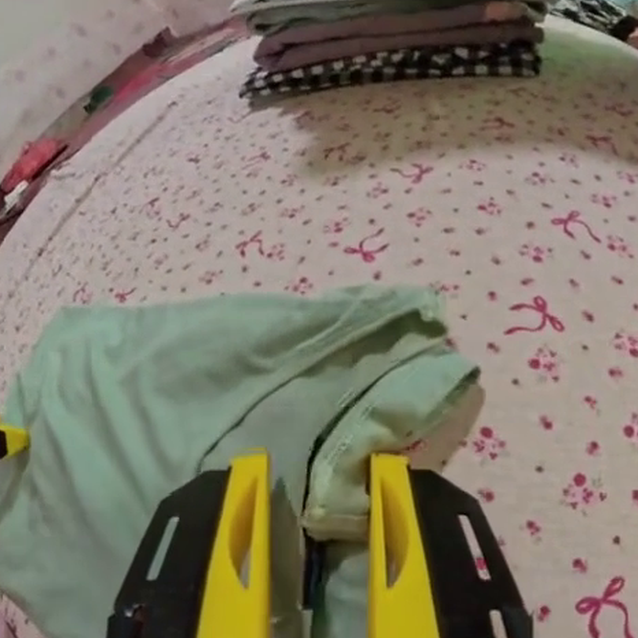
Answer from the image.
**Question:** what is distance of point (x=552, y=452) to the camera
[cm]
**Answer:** Roughly 14.8 centimeters.

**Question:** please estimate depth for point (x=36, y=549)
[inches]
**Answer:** Somewhere near 7.8 inches.

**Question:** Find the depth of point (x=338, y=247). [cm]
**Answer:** I'd say 27.2 centimeters.

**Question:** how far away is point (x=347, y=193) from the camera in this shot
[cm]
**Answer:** Point (x=347, y=193) sits about 30.9 centimeters away.

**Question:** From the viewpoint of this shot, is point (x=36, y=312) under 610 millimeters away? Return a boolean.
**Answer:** True

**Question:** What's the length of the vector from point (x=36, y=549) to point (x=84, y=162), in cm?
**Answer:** Just about 84.7 centimeters.

